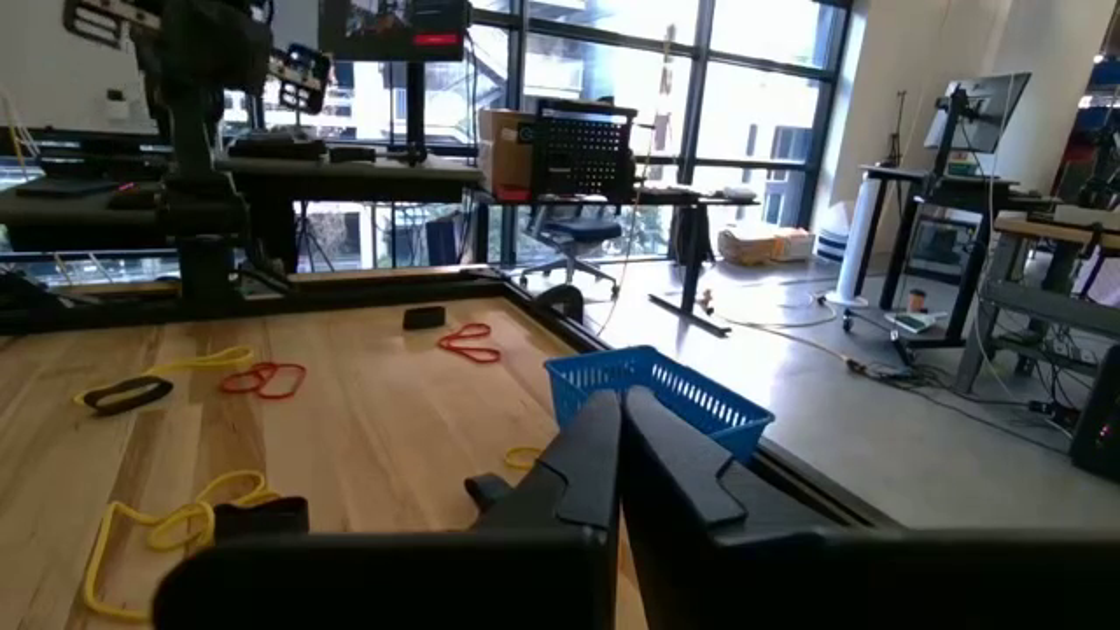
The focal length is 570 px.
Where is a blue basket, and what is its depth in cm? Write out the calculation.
Pixel: (725, 410)
Edge pixels: (551, 377), (772, 418)
Size in pixels = √((772 − 551)² + (418 − 377)²) = 225 px
Real size ≈ 16.9 cm
Distance from the camera = focal length × real size / size in pixels = 570 × 16.9 / 225 = 42.8 cm
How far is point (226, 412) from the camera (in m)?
0.462
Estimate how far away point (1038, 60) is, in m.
3.207
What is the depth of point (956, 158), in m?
2.708
